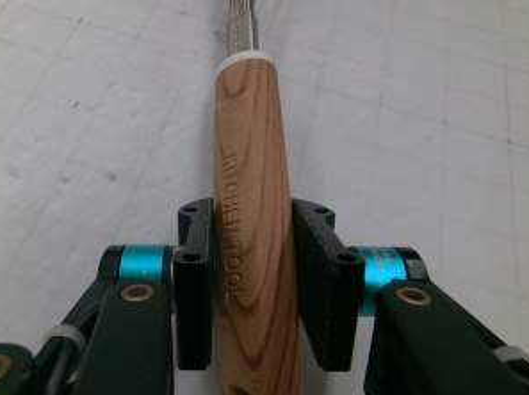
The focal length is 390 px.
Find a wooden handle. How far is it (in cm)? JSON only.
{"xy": [259, 321], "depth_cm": 7.5}
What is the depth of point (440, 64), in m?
0.155
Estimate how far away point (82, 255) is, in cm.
11.0
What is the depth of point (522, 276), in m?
0.118
